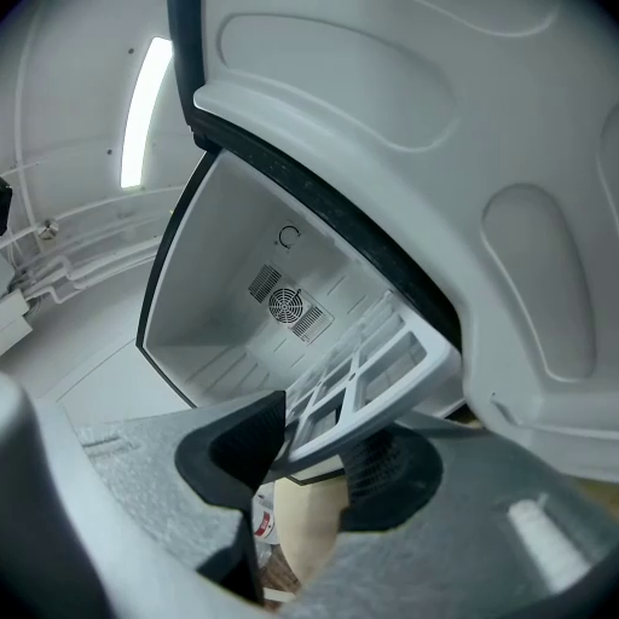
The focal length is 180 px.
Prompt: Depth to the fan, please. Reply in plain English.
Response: 16.2 inches, roughly.

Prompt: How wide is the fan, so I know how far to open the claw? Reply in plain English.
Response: The fan: about 3.2 inches.

